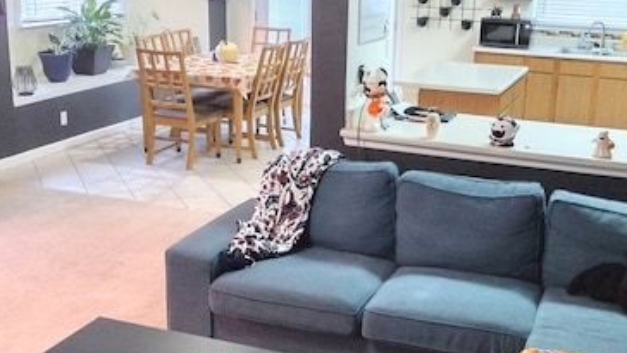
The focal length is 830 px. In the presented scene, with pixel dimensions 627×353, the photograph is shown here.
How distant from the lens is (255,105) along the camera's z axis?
21.9 ft

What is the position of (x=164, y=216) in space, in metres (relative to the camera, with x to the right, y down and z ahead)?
(-0.93, 0.25, 5.24)

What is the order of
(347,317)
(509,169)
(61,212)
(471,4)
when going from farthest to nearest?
(471,4), (61,212), (509,169), (347,317)

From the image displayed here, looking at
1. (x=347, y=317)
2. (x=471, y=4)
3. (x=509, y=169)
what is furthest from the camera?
(x=471, y=4)

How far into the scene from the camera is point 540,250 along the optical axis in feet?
10.6

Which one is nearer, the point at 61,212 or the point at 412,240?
the point at 412,240

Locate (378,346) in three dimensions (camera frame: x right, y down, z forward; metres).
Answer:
(0.24, 0.63, 3.07)

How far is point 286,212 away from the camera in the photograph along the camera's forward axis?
11.6 feet

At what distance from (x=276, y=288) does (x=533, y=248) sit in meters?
1.02

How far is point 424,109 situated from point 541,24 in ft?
12.9

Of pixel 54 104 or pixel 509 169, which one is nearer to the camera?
pixel 509 169

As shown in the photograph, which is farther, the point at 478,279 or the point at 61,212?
the point at 61,212

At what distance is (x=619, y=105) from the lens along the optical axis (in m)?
7.09

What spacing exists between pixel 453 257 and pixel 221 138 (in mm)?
4032

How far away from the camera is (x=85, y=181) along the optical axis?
6001mm

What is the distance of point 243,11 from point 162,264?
4.90m

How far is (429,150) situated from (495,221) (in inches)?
26.8

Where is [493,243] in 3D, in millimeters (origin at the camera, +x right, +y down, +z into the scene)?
(710, 265, 3232)

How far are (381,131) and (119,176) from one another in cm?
281

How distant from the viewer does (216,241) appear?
3.36 metres

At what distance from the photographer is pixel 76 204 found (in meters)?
5.46

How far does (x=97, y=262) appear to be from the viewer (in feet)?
14.6

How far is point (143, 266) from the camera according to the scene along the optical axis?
441 centimetres
